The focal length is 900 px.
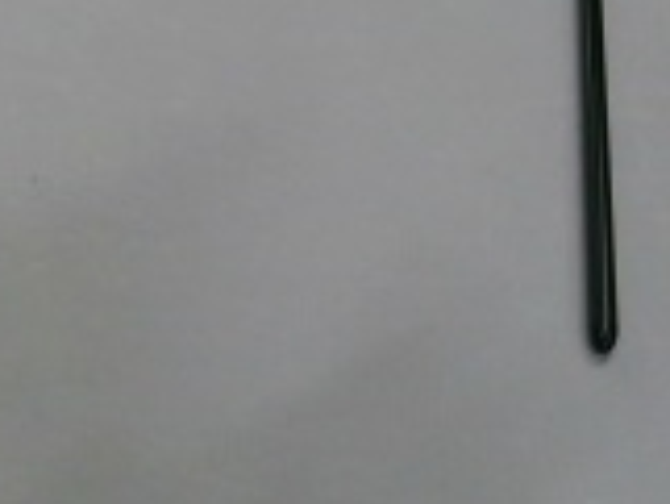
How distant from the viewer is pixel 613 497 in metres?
0.172

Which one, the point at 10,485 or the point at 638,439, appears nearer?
the point at 10,485

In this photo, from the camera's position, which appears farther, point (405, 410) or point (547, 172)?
point (547, 172)

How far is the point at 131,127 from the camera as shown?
0.680ft

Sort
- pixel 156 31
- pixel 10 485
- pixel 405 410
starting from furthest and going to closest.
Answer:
pixel 156 31
pixel 405 410
pixel 10 485

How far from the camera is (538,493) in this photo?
0.170 metres

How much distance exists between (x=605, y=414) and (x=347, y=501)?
2.17 inches

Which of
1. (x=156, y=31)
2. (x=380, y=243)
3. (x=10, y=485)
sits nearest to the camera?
(x=10, y=485)

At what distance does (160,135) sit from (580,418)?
10.9 cm

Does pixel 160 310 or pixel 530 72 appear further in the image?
pixel 530 72

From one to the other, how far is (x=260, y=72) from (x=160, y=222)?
2.01 inches

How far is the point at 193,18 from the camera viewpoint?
0.230m

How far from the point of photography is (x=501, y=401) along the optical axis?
0.591 feet

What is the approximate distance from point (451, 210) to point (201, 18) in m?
0.082

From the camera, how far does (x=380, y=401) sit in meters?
0.176

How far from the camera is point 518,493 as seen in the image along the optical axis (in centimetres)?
17.0

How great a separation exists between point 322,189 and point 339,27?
2.09 inches

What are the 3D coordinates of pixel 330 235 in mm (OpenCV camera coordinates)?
(-1, -3, 197)

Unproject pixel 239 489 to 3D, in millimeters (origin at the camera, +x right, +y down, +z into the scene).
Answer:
(-18, 43, 162)

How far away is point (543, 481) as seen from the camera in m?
0.172

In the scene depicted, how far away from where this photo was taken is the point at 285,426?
17.0cm

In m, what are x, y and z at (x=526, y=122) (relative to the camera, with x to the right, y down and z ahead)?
(0.045, -0.031, 0.223)

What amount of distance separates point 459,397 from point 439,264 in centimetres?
3.1
